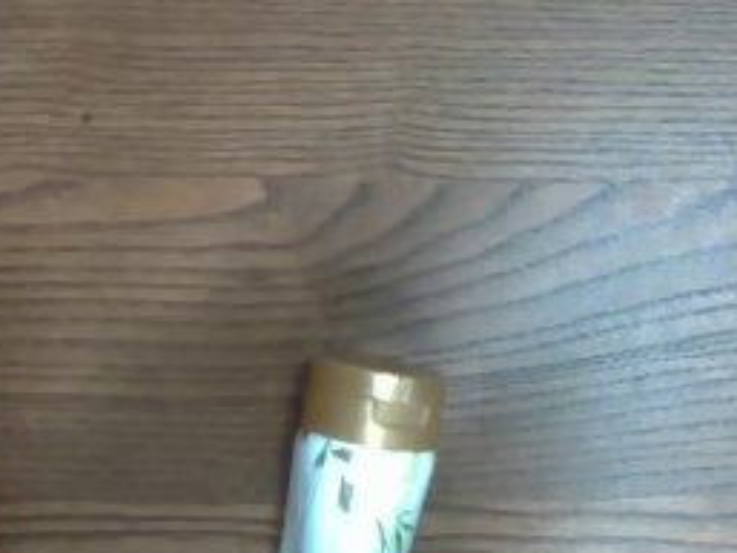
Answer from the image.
point column 434, row 256 depth from viewpoint (centimeters) ... 35.2
point column 595, row 359 z distance from camera (centimeters) ... 34.2
point column 434, row 256 / point column 30, row 371 distance (centimeters) ... 15.7
estimated depth of point column 30, row 371 (centimeters) ... 36.6
depth reading for point column 517, row 64 (centimeters) ... 35.4
estimated 3D distance, point column 164, row 233 to point column 216, row 485 (centimeters) ... 9.7
